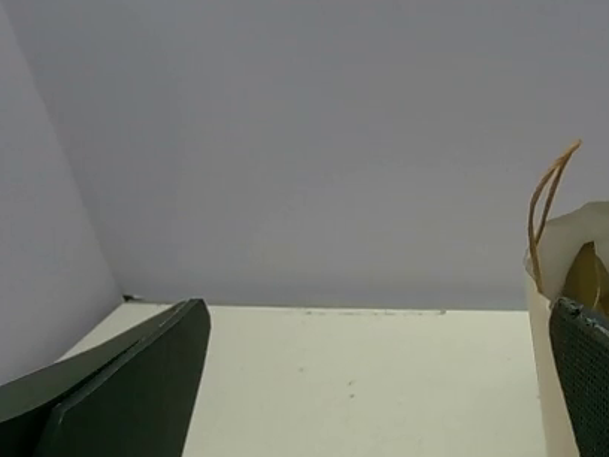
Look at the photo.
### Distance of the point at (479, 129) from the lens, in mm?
Its depth is about 818 millimeters.

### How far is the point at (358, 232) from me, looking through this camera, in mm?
I'd estimate 975 millimeters.

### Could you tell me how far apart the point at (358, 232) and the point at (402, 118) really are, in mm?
~212 millimeters

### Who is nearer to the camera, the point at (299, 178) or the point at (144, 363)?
The point at (144, 363), I think.

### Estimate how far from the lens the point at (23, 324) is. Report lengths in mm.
1073 millimeters from the camera.

